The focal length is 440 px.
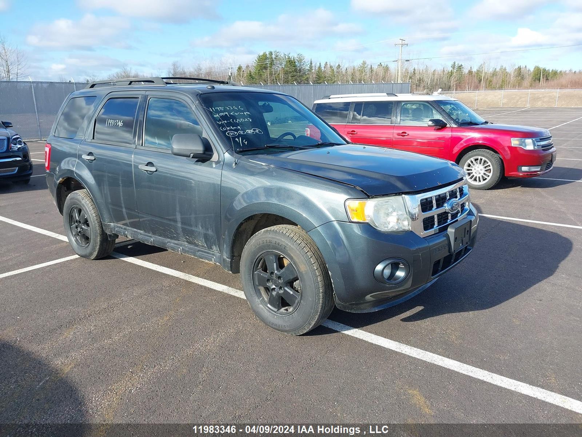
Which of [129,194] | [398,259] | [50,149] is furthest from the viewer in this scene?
[50,149]

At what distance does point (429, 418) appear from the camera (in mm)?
2547

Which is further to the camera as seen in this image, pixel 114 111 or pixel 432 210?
pixel 114 111

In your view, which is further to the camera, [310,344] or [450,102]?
[450,102]

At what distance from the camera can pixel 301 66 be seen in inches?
3056

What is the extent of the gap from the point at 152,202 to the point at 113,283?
3.38 ft

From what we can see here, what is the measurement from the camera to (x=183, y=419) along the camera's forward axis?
2.57 meters

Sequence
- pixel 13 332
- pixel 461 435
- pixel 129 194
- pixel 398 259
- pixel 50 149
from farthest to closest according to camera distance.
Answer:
pixel 50 149 → pixel 129 194 → pixel 13 332 → pixel 398 259 → pixel 461 435

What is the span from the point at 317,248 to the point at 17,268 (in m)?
3.79

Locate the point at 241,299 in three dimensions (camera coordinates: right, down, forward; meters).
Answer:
(-0.46, 0.75, 4.12)

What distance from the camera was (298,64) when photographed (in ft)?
253

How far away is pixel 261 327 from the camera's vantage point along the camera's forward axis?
3619 mm

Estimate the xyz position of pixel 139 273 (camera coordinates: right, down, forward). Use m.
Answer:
(-1.63, 0.60, 4.78)

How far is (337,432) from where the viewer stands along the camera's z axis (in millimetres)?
2475

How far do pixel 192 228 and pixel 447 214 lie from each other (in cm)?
216

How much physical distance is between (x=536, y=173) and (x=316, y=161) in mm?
6916

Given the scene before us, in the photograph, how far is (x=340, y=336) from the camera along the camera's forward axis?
11.3 feet

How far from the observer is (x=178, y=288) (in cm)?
439

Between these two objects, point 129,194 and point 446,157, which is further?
point 446,157

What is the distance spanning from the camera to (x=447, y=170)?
3.61m

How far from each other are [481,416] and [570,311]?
6.04 ft

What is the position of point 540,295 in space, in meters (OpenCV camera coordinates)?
(2.32, 0.71, 4.11)

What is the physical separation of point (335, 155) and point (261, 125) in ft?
2.70
